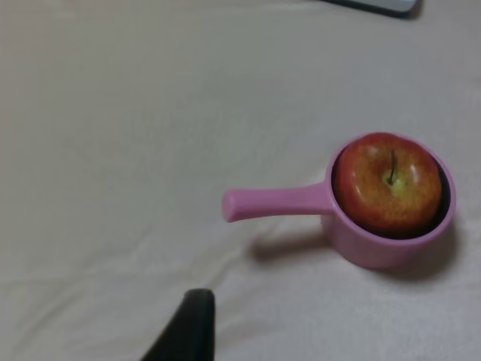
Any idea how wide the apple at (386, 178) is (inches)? 2.7 in
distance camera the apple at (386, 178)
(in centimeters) 34.8 cm
